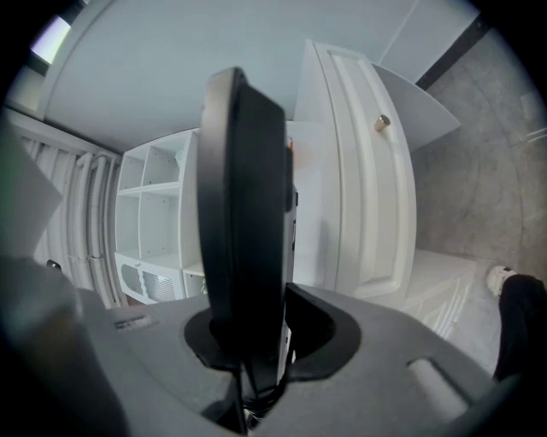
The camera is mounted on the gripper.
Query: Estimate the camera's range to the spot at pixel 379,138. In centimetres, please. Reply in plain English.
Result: Roughly 14.0cm.
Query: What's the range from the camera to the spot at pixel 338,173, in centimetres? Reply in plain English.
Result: About 14.2cm from the camera.
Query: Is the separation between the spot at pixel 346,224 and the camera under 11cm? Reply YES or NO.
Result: NO
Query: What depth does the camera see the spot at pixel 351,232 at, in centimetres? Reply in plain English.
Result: Looks like 14.4cm.
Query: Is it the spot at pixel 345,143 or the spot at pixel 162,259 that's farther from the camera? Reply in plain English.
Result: My answer is the spot at pixel 162,259.
